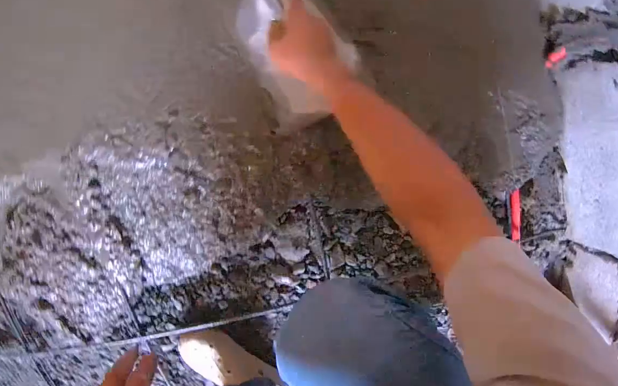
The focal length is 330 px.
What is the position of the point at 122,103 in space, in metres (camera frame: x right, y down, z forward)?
(-0.299, -0.151, 0.459)

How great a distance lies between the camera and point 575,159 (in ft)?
1.679

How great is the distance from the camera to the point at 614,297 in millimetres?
436

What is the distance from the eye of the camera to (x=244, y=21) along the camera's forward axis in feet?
1.456

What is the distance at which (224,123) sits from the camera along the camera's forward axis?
0.479 metres

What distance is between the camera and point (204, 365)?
0.576 meters

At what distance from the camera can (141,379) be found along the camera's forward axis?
229 millimetres

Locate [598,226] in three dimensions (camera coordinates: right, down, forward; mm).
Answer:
(575, 45, 477)

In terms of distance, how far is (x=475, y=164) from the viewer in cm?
57.2

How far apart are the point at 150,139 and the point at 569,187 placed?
2.627 ft

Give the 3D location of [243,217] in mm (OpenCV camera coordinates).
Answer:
(-108, 39, 543)

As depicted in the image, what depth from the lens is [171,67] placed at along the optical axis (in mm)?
452

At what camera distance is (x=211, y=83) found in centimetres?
46.2
